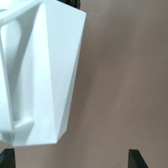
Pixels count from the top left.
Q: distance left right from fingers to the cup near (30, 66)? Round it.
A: Left 4 cm
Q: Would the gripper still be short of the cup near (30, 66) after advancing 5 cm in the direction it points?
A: No
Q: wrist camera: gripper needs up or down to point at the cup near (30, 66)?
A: Up
